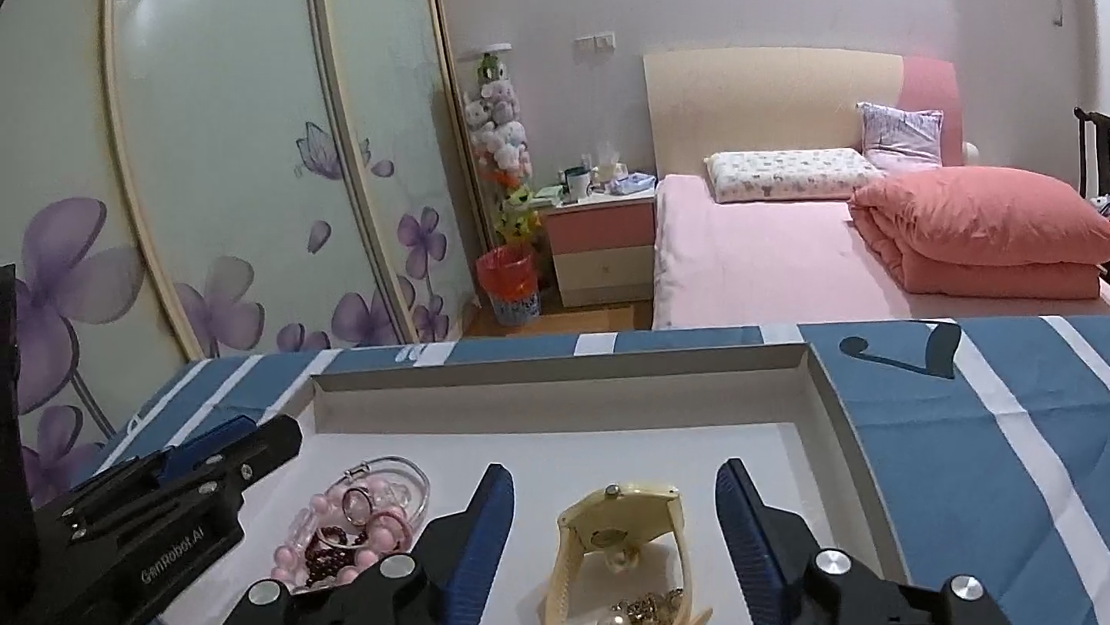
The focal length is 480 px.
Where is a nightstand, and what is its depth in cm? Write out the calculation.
Location: (601, 236)
Edges: (596, 192), (607, 302)
Size in pixels = √((607 - 596)² + (302 - 192)²) = 111 px
Actual size ≈ 46.4 cm
Depth = focal length · actual size / size in pixels = 480 · 46.4 / 111 = 200.6 cm
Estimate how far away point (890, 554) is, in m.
0.135
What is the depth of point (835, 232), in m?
1.262
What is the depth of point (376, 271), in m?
1.440
